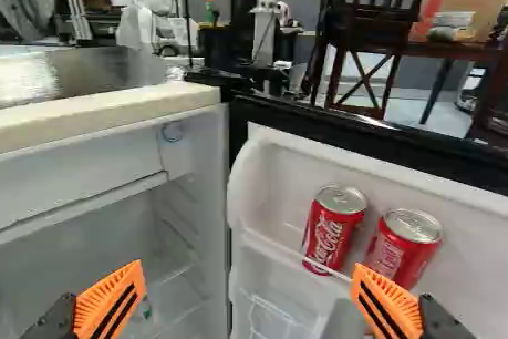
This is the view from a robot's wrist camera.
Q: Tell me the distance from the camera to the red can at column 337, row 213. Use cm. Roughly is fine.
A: Approximately 27 centimeters.
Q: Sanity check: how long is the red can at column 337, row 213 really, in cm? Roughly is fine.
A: Approximately 9 centimeters.
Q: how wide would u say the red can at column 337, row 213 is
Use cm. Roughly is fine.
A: Approximately 5 centimeters.
